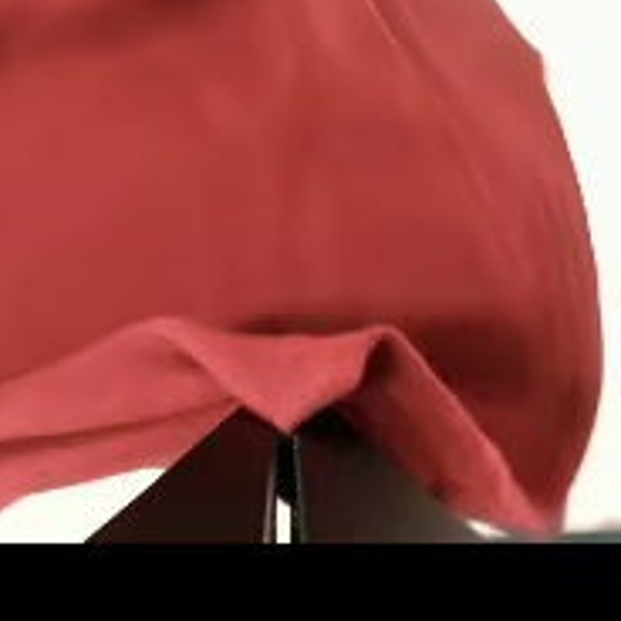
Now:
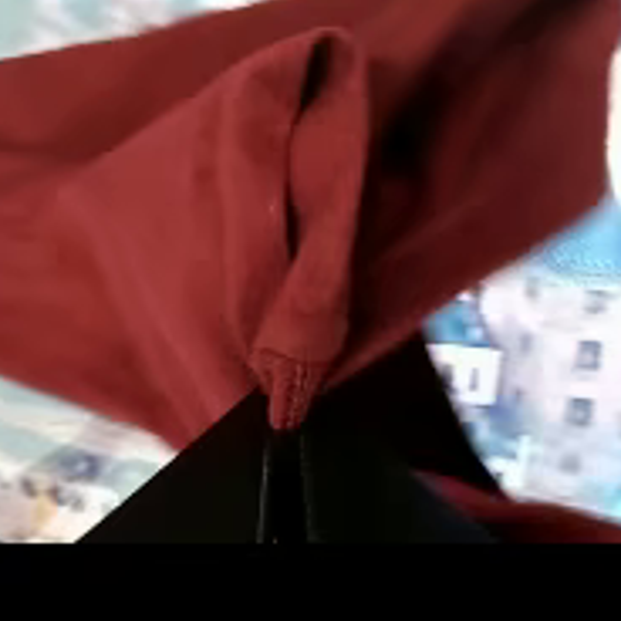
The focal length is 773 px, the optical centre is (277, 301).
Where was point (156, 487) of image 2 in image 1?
on the gripper
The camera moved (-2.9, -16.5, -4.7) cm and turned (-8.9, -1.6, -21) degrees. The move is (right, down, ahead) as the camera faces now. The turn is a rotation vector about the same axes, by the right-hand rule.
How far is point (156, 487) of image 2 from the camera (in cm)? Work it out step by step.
Match in image 1: it moves with the camera, so can't triangulate
Depth by eye ≈ 14.7 cm
